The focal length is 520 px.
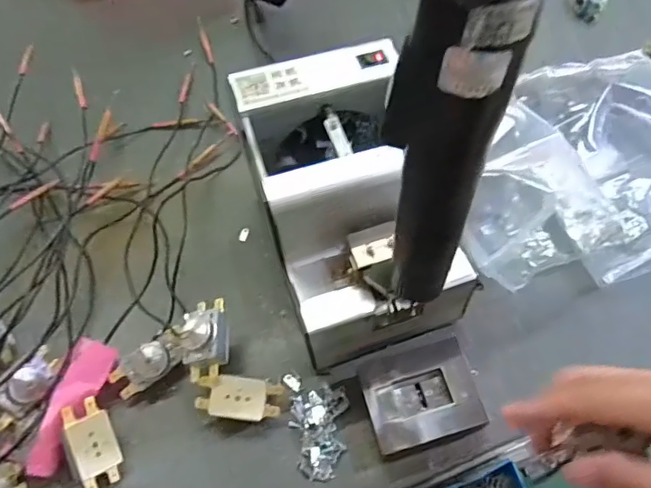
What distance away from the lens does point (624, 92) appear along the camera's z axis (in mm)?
474

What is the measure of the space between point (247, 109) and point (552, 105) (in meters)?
0.304

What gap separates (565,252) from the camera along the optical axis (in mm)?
432

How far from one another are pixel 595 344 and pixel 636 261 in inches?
3.08

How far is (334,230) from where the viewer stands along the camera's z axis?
35.3 centimetres

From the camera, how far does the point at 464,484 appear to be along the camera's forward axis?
36.9 centimetres

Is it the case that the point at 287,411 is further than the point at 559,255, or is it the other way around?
the point at 559,255

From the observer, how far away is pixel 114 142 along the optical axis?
538 mm

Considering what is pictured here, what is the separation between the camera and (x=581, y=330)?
42.0 centimetres

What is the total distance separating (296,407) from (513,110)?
306mm

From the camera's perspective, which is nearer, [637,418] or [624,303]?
[637,418]

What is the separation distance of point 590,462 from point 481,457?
12.9 cm

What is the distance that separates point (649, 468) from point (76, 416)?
1.144 ft

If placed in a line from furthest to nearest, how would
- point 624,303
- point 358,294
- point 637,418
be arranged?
point 624,303 > point 358,294 > point 637,418

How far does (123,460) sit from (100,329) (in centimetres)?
10.9

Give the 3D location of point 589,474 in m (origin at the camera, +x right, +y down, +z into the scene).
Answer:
(0.136, 0.118, 0.256)

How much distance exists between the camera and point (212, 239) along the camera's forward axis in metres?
0.512

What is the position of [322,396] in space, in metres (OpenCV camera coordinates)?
(0.000, 0.116, 0.393)

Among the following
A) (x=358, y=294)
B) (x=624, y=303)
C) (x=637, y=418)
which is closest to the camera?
(x=637, y=418)

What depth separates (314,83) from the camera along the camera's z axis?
358mm

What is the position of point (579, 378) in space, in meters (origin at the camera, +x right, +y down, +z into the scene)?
(0.137, 0.073, 0.268)

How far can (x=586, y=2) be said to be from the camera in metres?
0.572
